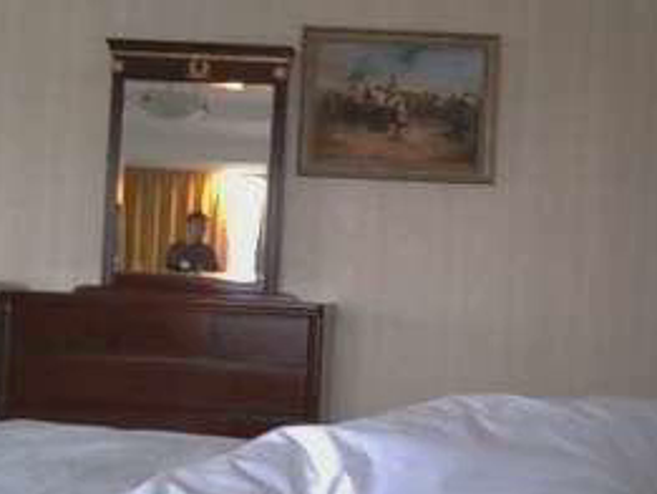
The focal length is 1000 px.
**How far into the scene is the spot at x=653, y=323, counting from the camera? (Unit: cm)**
391.2

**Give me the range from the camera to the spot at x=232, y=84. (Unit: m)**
4.062

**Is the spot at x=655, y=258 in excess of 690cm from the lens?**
No.

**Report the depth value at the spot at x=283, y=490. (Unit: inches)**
31.6

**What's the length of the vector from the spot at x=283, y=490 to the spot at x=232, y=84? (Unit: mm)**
3384

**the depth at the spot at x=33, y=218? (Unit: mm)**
4147

